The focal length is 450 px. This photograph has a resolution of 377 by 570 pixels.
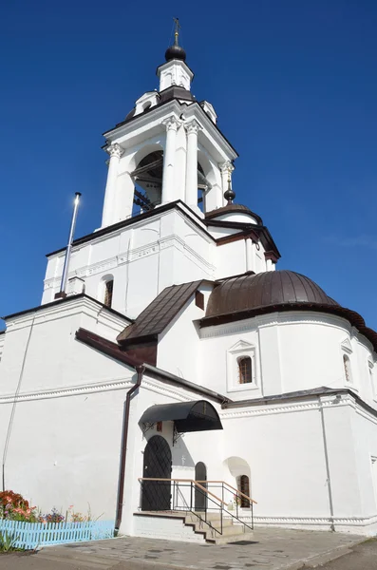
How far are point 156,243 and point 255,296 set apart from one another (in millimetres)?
5119

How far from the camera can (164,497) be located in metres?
11.3

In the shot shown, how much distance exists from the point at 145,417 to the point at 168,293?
660cm

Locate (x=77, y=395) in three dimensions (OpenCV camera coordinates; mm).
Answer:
(-3064, 3051, 12477)

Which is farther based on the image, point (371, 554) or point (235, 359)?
point (235, 359)

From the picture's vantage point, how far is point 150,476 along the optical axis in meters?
11.1

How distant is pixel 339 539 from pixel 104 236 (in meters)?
15.5

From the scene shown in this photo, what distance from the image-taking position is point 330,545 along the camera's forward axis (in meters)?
9.17

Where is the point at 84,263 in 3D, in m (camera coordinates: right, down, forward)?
(-4.84, -1.00, 21.16)

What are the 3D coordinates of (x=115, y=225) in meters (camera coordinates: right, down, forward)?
(-3.37, -2.74, 20.88)

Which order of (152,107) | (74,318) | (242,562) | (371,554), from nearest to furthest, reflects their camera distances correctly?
(242,562), (371,554), (74,318), (152,107)

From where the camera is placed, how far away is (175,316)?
49.3 feet

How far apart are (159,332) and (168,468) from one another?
3.93m

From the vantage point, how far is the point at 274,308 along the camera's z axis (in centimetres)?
1541

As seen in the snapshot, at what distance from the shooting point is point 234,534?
31.5 feet

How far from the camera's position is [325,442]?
12609 mm

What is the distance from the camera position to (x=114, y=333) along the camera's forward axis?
15.5 metres

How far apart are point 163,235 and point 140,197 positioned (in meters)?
7.64

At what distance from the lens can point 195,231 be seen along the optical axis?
2011 centimetres

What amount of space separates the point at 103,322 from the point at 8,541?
767cm

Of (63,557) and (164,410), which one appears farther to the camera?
(164,410)

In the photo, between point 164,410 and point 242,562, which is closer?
point 242,562

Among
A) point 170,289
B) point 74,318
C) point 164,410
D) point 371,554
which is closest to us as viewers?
point 371,554
